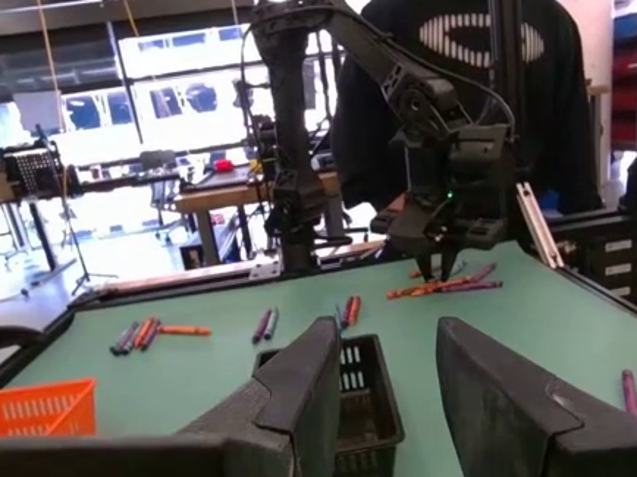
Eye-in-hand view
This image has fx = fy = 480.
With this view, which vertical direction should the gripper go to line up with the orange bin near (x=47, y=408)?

Down.

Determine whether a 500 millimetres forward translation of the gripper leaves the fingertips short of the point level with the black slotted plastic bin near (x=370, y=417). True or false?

False.

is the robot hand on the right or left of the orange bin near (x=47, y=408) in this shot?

Right.

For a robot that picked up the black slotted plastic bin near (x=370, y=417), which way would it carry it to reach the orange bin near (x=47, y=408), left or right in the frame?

Left.

